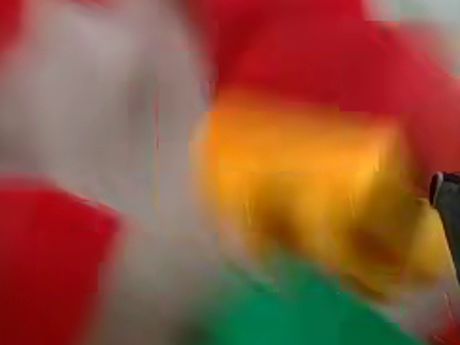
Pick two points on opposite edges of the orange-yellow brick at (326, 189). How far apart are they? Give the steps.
True span ≈ 2.2 cm
Edge pixels: (311, 265), (342, 116)
Apparent span = √((342 − 311)² + (265 − 116)²) = 152 px
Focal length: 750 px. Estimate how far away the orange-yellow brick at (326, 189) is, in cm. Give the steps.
Distance = focal length × true span ÷ apparent span = 750 × 2.2 ÷ 152 = 10.9 cm
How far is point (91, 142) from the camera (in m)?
0.139
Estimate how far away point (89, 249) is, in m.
0.106
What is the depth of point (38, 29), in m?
0.146
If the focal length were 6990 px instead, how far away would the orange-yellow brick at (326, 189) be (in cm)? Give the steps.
Distance = focal length × true span ÷ apparent span = 6990 × 2.2 ÷ 152 = 101.2 cm
